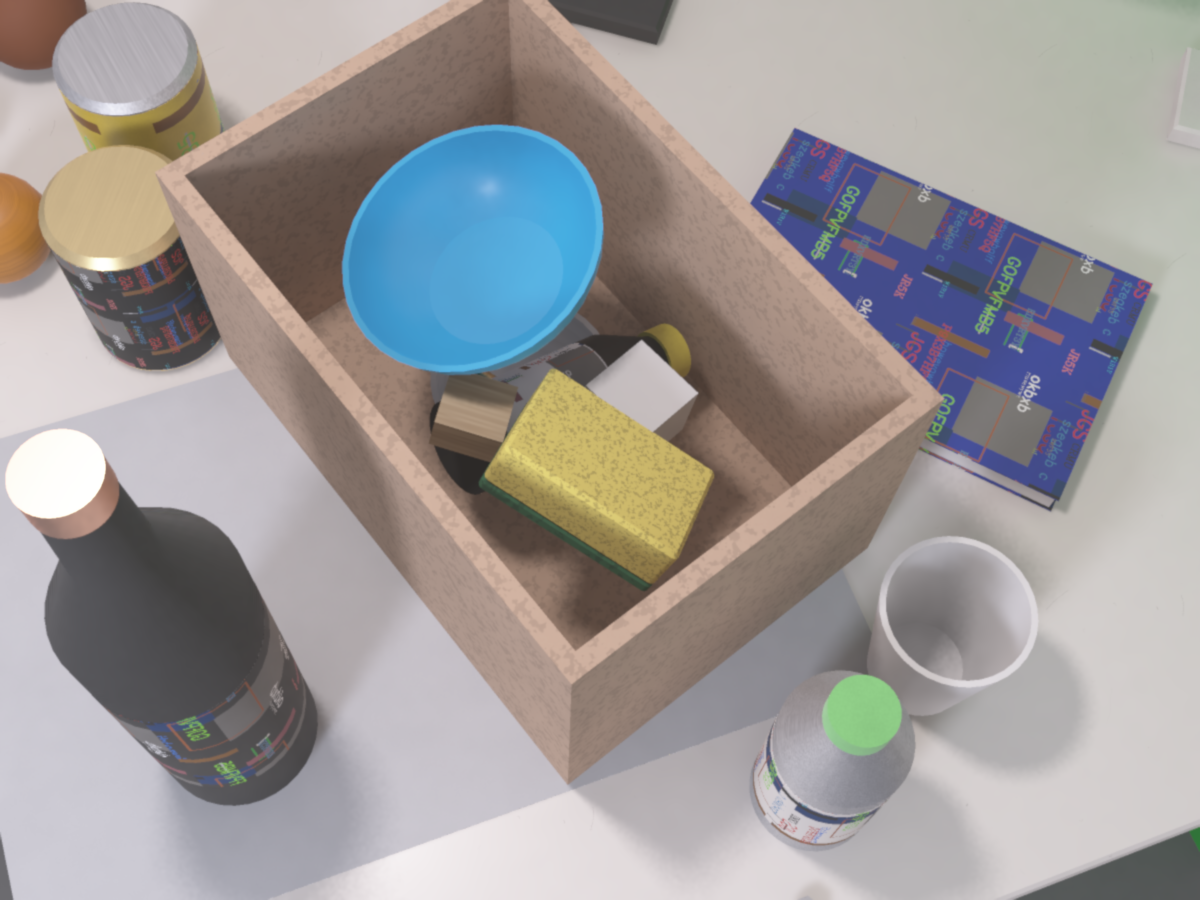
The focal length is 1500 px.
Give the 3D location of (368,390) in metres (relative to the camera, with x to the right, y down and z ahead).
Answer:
(-0.125, -0.032, 0.812)

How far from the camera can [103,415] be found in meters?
0.81

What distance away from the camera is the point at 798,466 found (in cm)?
77.2

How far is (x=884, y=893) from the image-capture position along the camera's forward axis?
709 millimetres

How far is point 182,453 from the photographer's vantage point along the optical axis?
0.80 meters

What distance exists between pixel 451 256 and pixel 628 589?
0.19 meters

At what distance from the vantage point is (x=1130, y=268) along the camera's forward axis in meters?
0.86

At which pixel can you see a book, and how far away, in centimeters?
(964, 309), 83.1 centimeters

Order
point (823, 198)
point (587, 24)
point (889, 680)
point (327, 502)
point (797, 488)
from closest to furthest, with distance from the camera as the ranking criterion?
1. point (797, 488)
2. point (889, 680)
3. point (327, 502)
4. point (823, 198)
5. point (587, 24)

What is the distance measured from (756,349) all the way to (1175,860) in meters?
0.86

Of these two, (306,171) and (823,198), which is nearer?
(306,171)

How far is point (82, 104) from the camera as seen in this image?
2.498 ft

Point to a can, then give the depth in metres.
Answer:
(136, 80), 0.765 metres

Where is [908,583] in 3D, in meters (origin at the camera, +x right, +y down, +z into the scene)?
(0.148, 0.064, 0.720)

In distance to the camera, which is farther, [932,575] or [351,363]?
[351,363]

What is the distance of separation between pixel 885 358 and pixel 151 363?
39.9cm

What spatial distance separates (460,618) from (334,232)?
0.22 metres

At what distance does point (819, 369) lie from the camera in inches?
27.09

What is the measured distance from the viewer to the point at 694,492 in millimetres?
657
